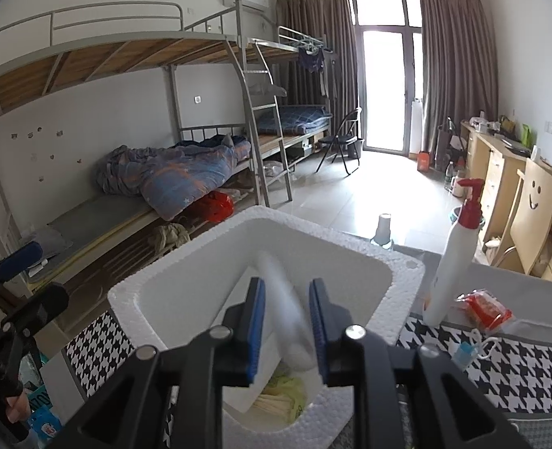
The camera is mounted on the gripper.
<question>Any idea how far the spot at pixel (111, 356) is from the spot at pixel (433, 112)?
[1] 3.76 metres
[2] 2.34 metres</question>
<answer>[1]</answer>
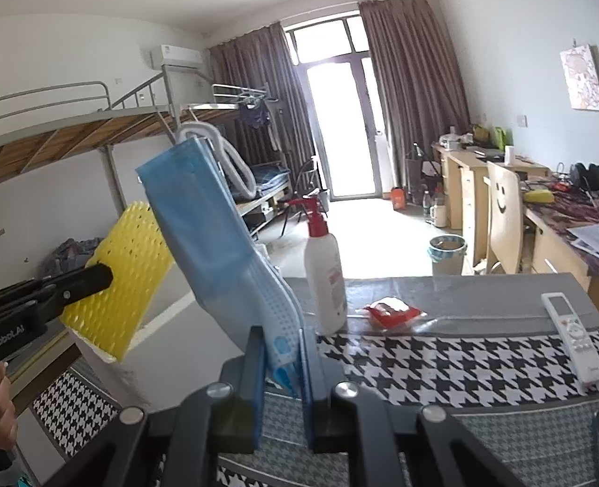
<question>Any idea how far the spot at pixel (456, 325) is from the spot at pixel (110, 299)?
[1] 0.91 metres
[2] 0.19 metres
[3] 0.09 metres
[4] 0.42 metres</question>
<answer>[4]</answer>
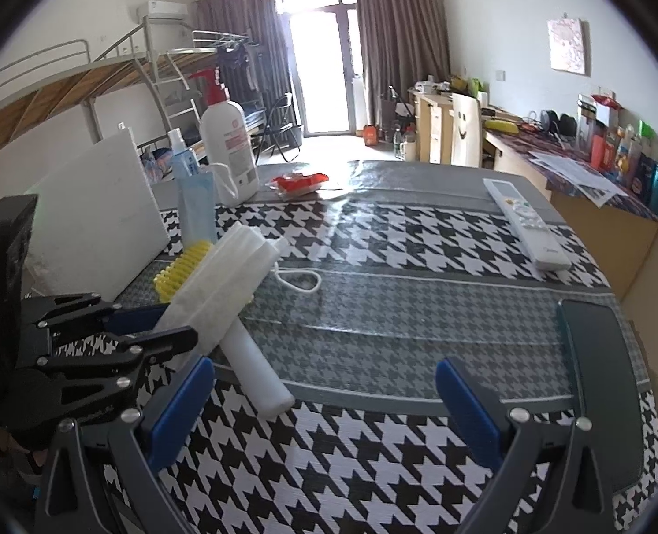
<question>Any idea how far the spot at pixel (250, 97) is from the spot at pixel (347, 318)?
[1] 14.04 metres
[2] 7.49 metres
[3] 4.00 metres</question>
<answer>[3]</answer>
